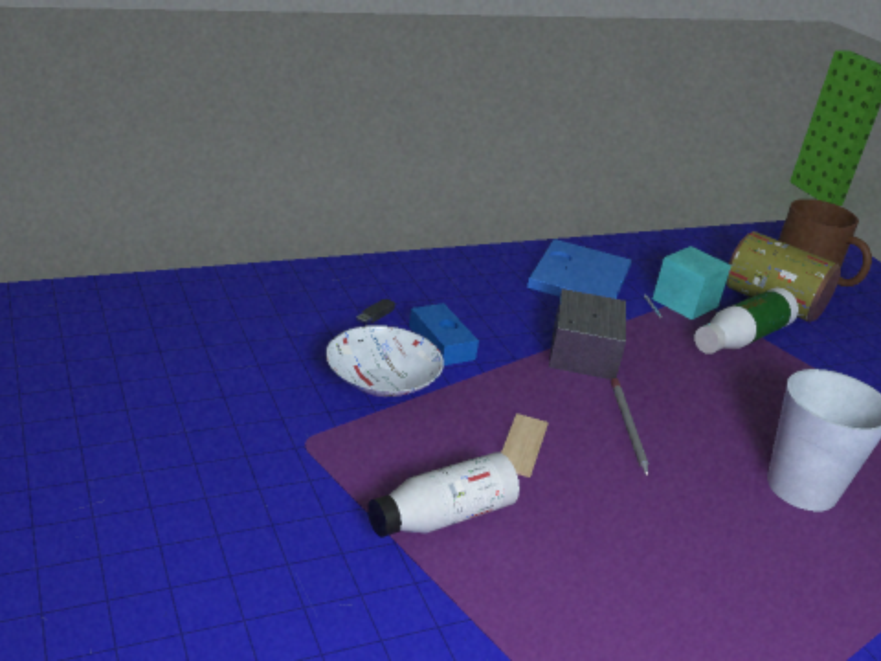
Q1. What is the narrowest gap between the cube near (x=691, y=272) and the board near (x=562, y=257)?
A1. 39 mm

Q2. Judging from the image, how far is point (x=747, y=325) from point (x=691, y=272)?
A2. 94 mm

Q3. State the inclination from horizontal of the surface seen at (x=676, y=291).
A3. 90°

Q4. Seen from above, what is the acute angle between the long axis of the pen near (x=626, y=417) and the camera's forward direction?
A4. 8°

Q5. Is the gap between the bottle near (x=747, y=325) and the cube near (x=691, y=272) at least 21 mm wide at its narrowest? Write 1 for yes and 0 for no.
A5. 1

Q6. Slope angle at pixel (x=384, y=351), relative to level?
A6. 40°

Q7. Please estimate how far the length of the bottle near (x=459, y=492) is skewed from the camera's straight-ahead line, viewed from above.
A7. 53°

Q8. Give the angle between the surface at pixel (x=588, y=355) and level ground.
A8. 90°

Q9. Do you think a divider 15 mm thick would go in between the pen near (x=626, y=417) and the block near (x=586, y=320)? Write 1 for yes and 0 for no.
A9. 0

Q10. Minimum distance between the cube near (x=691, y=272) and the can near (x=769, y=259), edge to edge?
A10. 29 mm

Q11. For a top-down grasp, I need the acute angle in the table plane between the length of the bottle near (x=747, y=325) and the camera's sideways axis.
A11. 41°

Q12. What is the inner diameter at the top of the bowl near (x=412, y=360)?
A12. 107 mm

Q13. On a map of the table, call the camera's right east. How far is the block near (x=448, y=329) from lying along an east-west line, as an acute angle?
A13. 63°

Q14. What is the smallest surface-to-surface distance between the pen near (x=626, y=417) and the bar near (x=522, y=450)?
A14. 75 mm

